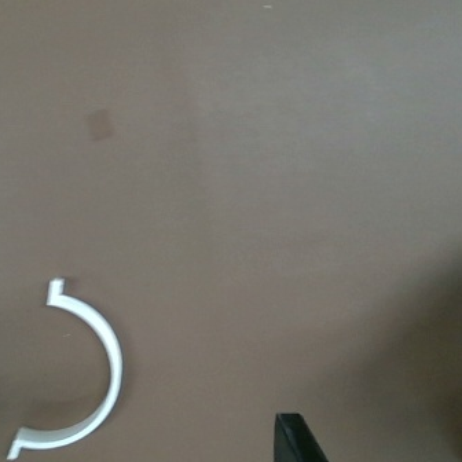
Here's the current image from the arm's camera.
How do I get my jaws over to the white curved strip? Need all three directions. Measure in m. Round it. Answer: left by 0.12, down by 0.19 and forward by 0.37
